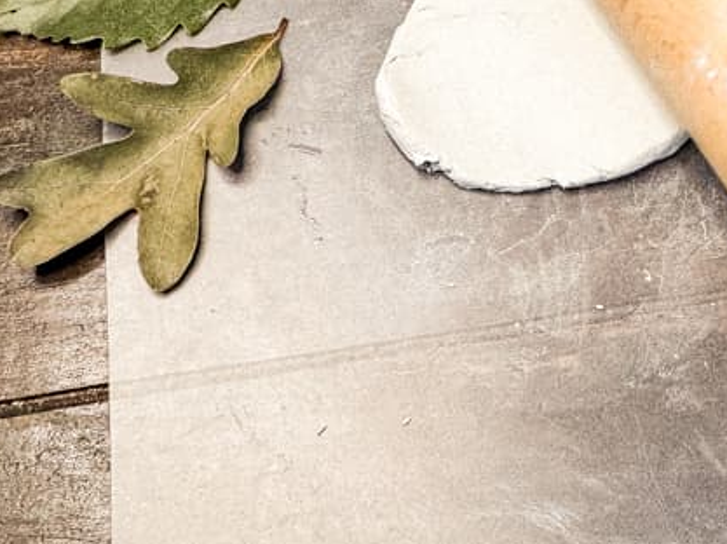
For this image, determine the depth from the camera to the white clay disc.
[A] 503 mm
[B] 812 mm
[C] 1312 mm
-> A
